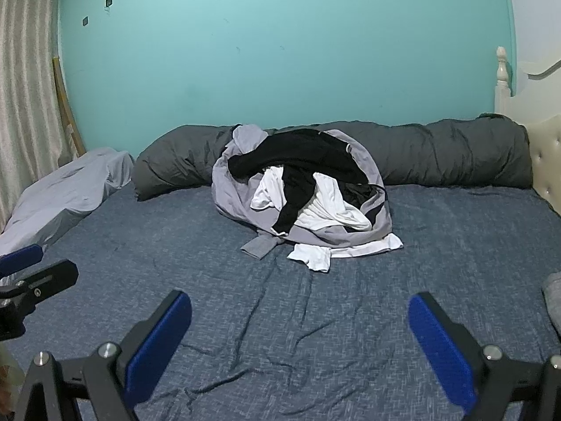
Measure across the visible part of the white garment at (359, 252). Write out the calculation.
Actual size ≈ 27.8 cm
Endpoints: (293, 260), (400, 248)
Size in pixels = √((400 - 293)² + (260 - 248)²) = 108 px
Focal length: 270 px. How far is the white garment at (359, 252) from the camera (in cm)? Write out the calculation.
Distance = focal length · actual size / size in pixels = 270 · 27.8 / 108 = 69.5 cm
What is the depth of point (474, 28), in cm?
82.0
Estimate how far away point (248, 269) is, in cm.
66.9
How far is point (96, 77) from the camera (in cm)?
122.8
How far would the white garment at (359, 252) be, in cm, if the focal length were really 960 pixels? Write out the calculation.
Distance = focal length · actual size / size in pixels = 960 · 27.8 / 108 = 247.1 cm
